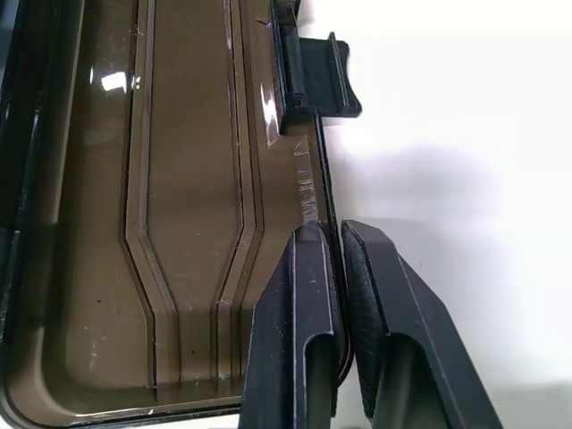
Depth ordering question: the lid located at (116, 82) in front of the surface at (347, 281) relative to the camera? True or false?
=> False
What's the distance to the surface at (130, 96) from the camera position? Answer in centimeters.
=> 12
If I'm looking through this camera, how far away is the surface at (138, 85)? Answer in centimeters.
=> 12
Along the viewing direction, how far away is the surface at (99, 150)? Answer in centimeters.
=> 11
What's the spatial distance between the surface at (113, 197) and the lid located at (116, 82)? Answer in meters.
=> 0.04
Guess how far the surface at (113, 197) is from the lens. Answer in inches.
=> 4
